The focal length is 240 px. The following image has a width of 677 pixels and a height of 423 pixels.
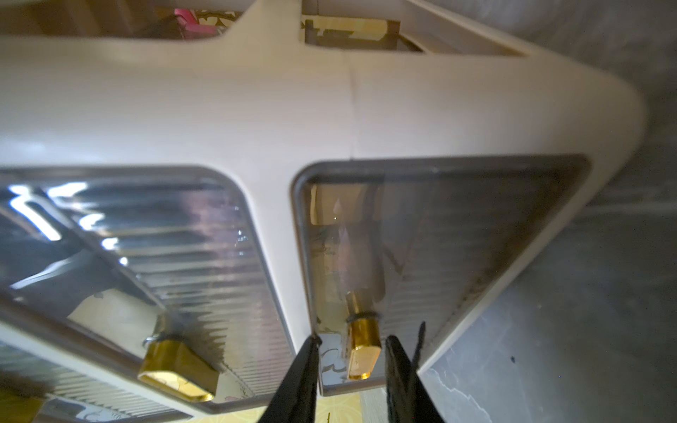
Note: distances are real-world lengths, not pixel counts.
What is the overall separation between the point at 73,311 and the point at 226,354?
5.4 cm

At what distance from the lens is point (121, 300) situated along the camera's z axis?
0.245 ft

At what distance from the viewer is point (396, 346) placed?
0.277ft

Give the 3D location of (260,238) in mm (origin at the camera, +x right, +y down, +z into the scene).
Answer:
(-22, 6, 63)

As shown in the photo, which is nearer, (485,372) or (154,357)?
(154,357)

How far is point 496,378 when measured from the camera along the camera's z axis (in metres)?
0.109

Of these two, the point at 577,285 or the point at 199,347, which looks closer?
the point at 577,285

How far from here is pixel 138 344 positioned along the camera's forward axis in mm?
93

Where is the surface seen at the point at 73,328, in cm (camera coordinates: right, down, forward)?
(-9.2, 3.6, 8.0)

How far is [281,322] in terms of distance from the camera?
3.60 inches

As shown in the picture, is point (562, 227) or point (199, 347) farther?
point (199, 347)

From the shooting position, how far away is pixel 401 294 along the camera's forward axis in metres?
0.091

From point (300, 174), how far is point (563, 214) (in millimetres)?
76

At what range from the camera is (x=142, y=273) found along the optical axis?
0.221 feet

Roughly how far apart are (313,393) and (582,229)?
0.336 ft

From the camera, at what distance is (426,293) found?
0.093 metres

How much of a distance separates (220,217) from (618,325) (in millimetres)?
106
